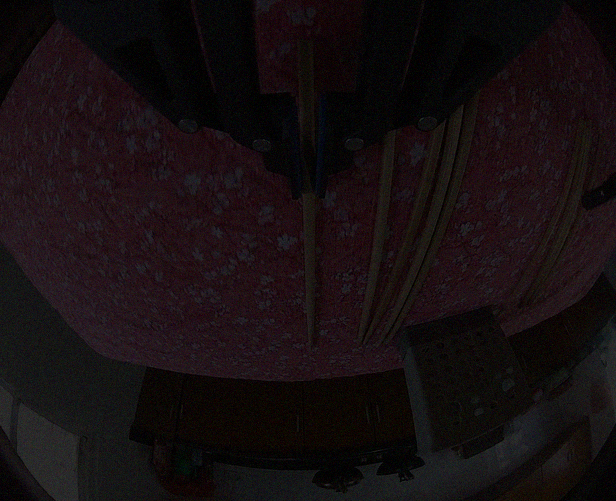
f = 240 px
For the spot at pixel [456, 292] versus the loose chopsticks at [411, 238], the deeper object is the spot at pixel [456, 292].
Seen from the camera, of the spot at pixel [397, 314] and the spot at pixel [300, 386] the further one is the spot at pixel [300, 386].
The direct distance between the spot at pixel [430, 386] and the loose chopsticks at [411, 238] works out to 15.1 cm.
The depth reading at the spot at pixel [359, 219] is 14.5 cm.
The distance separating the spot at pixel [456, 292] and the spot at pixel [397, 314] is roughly 6.5 cm.
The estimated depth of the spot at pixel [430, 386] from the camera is 18.0 cm.
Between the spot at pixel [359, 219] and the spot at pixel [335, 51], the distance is 9.9 cm.
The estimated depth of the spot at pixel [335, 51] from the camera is 8.3 cm.
